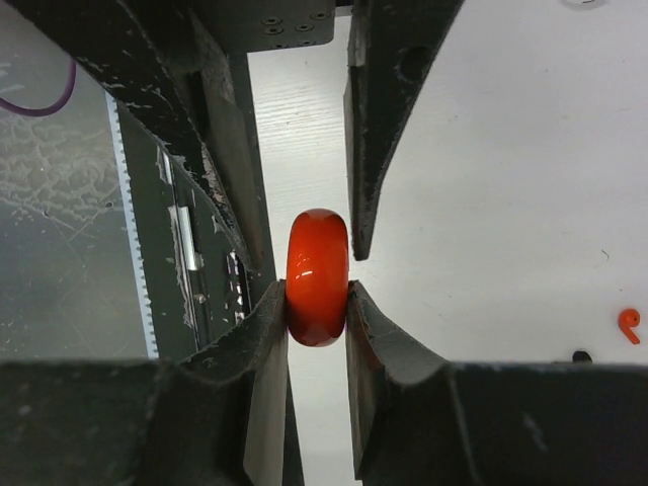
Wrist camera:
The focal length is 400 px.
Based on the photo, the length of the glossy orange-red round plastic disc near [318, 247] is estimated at 4.6 cm.
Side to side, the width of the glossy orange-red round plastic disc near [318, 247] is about 1.9 cm.
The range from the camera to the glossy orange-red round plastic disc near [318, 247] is 12.4 cm.
